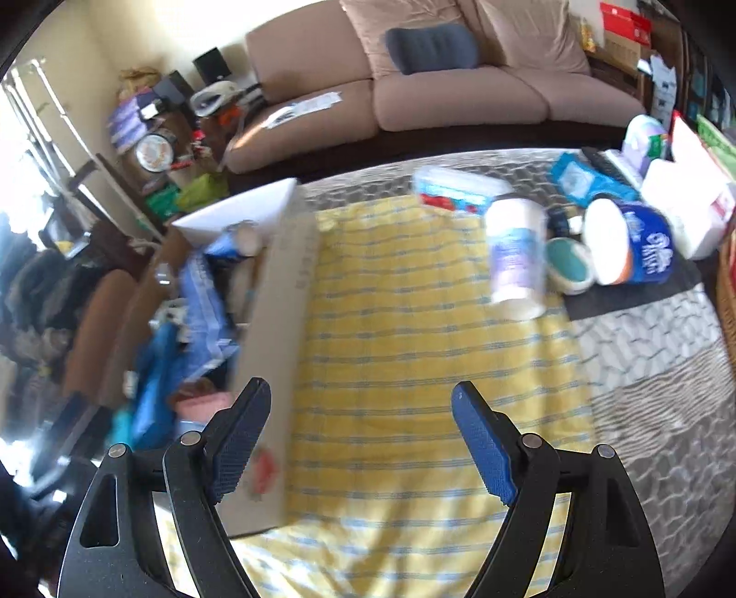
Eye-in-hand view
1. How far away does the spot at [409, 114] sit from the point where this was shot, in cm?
77.3 cm.
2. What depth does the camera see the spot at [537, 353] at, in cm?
24.2 cm.
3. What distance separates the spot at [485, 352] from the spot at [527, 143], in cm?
94.1 cm.
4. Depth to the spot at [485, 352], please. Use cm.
26.3 cm.
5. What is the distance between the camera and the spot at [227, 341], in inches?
8.9 in.
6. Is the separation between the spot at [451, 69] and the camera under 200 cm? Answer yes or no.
Yes.
